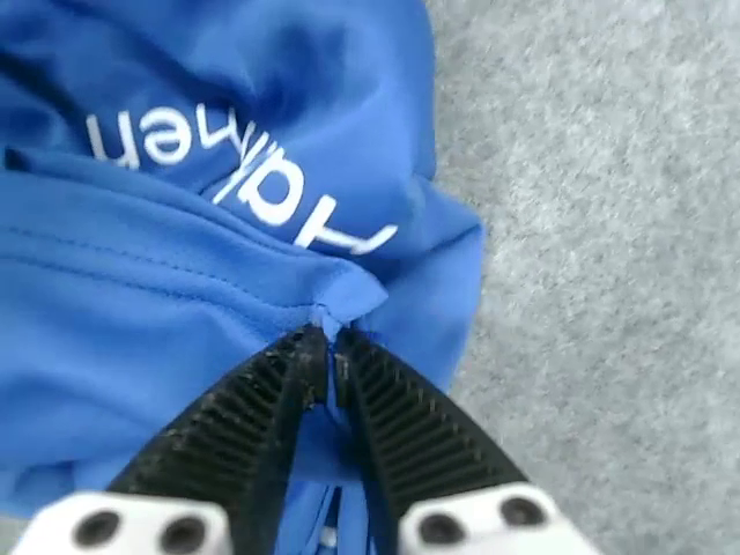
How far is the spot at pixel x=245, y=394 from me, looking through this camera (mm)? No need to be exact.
104 mm
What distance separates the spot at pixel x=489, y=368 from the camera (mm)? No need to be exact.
168 mm
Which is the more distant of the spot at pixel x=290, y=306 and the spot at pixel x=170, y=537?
the spot at pixel x=290, y=306
